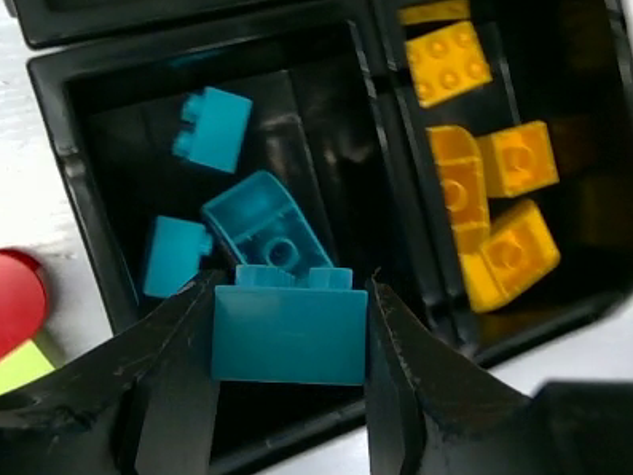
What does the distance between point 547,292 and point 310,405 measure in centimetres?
13.9

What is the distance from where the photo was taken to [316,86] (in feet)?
0.883

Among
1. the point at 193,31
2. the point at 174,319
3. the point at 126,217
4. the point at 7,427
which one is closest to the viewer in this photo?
the point at 7,427

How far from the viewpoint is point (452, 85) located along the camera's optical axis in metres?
0.301

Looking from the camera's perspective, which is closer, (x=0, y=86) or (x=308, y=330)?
(x=308, y=330)

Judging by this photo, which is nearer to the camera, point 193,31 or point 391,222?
point 193,31

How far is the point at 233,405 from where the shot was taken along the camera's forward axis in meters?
0.284

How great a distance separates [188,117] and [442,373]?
0.637 ft

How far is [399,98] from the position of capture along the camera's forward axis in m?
0.231

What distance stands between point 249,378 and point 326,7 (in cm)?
14.5

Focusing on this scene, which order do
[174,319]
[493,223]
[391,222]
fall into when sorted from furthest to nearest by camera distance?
[493,223] > [391,222] > [174,319]

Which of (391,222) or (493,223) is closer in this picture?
(391,222)

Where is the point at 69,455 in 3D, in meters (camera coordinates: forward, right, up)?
(0.057, -0.022, -0.020)

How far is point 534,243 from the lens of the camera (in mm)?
320

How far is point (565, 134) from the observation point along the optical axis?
0.311 meters

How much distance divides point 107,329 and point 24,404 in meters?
0.211

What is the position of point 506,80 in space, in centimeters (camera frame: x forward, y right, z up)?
(33.5, 10.2, 8.5)

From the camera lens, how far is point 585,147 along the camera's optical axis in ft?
0.988

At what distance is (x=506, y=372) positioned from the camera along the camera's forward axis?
34.4 cm

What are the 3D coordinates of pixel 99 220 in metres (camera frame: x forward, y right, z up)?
(0.198, -0.069, 0.005)

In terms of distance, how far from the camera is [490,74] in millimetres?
332

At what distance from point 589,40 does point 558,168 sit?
2.73 inches

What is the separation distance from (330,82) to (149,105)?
0.081 meters
